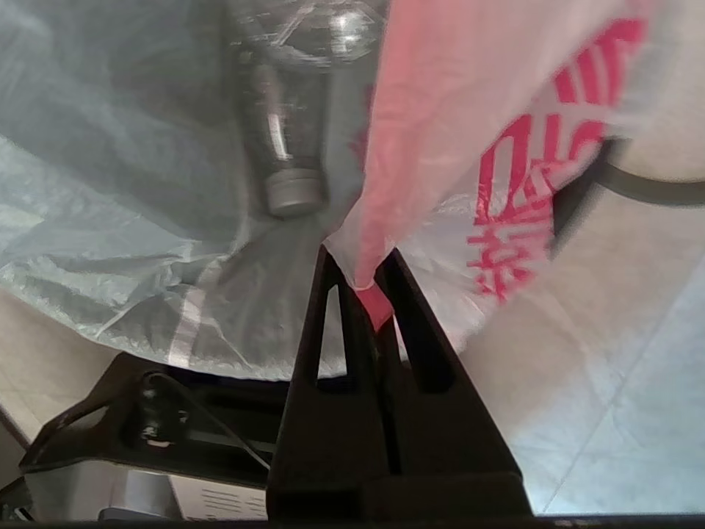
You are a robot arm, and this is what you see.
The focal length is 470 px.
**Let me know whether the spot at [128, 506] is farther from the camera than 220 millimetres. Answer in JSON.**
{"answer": true}

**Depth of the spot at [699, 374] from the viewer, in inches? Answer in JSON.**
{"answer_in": 22.5}

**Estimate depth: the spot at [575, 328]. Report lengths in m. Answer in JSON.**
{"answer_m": 0.547}

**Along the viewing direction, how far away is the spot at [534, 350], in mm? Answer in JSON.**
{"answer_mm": 576}

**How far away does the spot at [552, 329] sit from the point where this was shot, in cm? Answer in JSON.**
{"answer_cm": 55.2}

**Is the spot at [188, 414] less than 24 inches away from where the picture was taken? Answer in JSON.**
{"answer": true}

